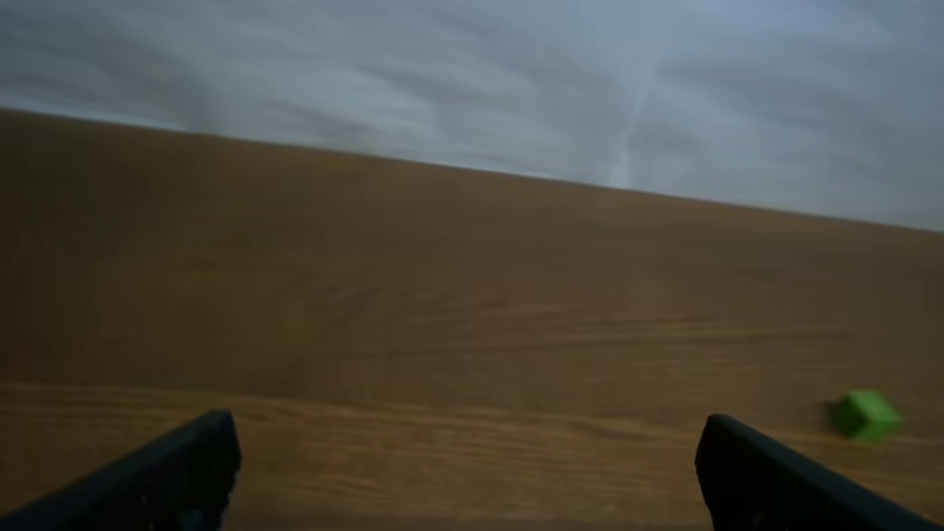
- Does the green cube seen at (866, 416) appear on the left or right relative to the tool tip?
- Right.
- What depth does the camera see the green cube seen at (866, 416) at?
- About 35.1 cm.
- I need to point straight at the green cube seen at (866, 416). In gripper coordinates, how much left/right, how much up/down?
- 28.6 cm right, then 18.2 cm down.
